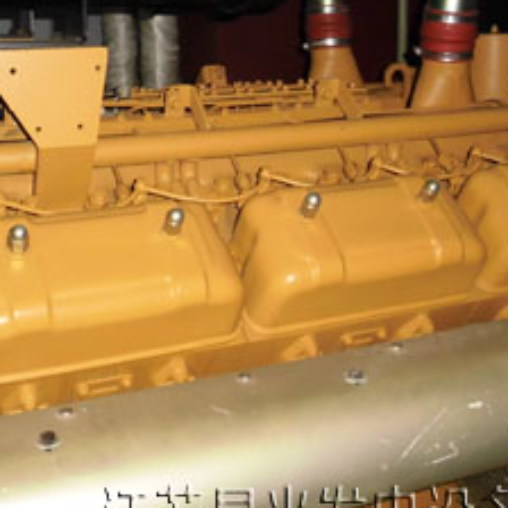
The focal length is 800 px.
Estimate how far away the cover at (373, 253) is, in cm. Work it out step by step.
Edges: (240, 274), (477, 237)
Physical size ≈ 30.3 cm
Size in the image = √((477 - 240)² + (274 - 237)²) = 240 px
Depth = focal length × physical size / size in the image = 800 × 30.3 / 240 = 101.0 cm
